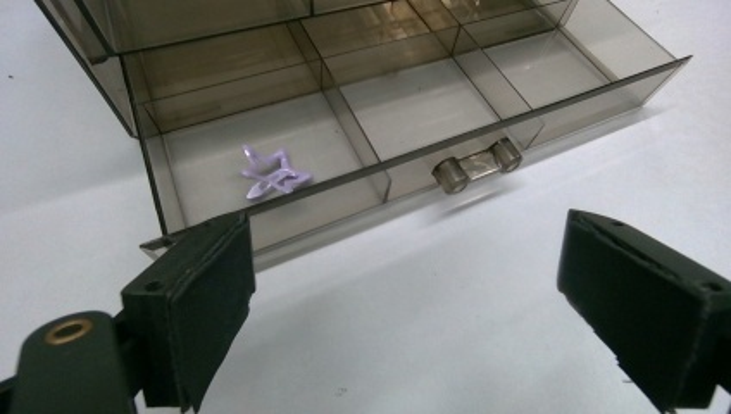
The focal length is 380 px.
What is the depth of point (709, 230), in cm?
15.5
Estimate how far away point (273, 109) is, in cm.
17.0
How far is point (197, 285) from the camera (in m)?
0.06
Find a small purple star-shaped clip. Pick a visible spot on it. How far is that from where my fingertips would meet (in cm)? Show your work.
Where the fingertips would meet: pixel (397, 232), depth: about 11.4 cm
Small purple star-shaped clip: pixel (269, 169), depth: about 15.4 cm
Ahead = object depth - fingertip depth = 15.4 - 11.4 = 4.0 cm
Right of the fingertips: about -4.9 cm
Down from the fingertips: about -2.3 cm
Total distance = sqrt(ahead^2 + right^2 + down^2) = sqrt(4.0^2 + (-4.9)^2 + (-2.3)^2) = 6.7 cm
